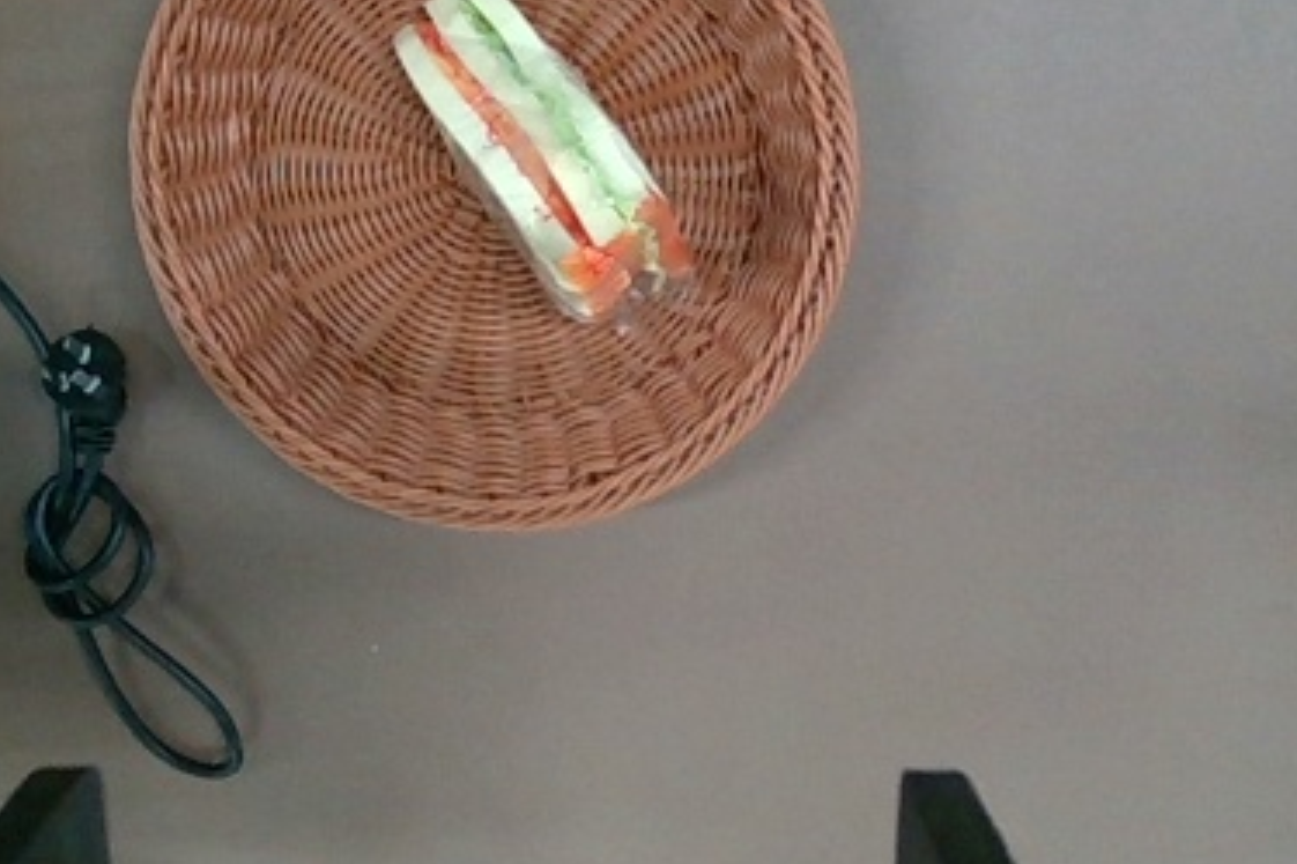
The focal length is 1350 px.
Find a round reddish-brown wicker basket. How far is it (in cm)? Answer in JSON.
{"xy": [345, 293], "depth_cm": 59.2}
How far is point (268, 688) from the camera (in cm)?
65.3
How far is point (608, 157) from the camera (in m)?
0.481
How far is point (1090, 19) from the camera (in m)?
0.559
